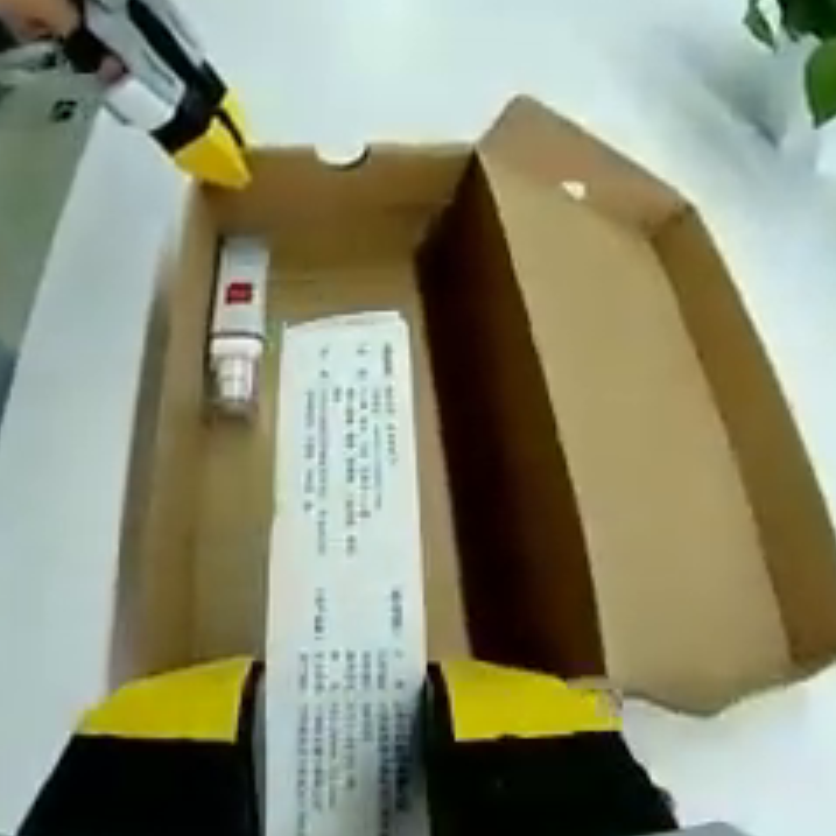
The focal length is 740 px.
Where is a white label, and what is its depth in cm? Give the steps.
Location: (348, 617)
Edge pixels: (267, 606), (421, 606)
Size in pixels = 421 - 267 = 154 px
Actual size ≈ 2.6 cm
Depth = focal length * actual size / size in pixels = 740 * 2.6 / 154 = 12.5 cm
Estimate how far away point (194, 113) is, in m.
0.349
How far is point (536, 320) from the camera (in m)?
0.319
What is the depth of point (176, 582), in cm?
28.0
